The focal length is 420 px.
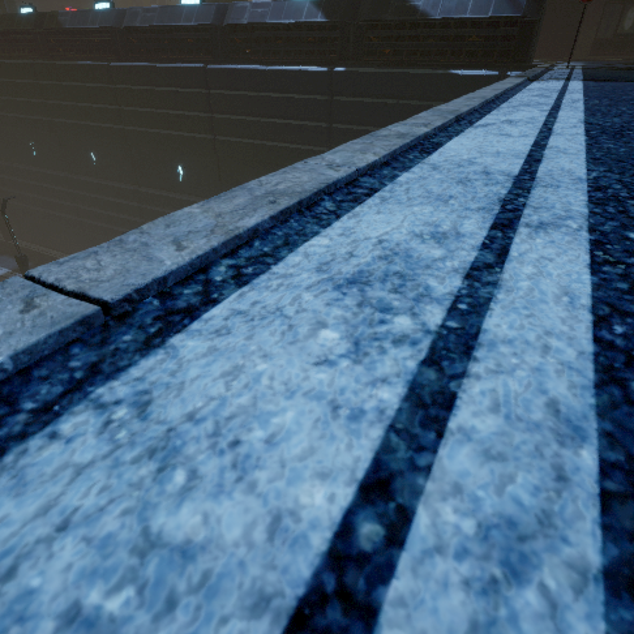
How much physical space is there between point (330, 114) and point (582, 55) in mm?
13961

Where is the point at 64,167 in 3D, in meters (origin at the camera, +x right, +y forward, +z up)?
(-15.69, 25.82, 9.27)

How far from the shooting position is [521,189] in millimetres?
1565

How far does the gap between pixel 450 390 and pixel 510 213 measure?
3.03ft

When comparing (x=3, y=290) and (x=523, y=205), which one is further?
(x=523, y=205)

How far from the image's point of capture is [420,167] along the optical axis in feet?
6.48

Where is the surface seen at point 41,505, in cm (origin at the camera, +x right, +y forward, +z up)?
(-33, 49, -22)

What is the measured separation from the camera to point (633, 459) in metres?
0.54

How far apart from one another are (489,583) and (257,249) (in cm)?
92

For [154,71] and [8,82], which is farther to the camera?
[8,82]

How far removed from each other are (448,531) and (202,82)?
21.4 metres

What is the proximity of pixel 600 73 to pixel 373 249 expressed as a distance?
1080 cm

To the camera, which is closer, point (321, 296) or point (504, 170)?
point (321, 296)

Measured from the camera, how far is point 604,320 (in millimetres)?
814

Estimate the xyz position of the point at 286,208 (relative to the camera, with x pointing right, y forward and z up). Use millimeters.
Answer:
(-97, 1317, 342)

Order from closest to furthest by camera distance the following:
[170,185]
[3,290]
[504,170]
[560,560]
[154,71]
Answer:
[560,560]
[3,290]
[504,170]
[154,71]
[170,185]

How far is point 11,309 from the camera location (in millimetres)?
783

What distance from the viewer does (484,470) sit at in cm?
52

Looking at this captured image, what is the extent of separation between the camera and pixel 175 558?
1.38ft

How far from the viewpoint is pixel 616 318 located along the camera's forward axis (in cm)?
82

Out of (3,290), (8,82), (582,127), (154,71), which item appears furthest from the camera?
(8,82)

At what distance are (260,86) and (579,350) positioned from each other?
1920cm

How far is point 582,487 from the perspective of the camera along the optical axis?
50 cm
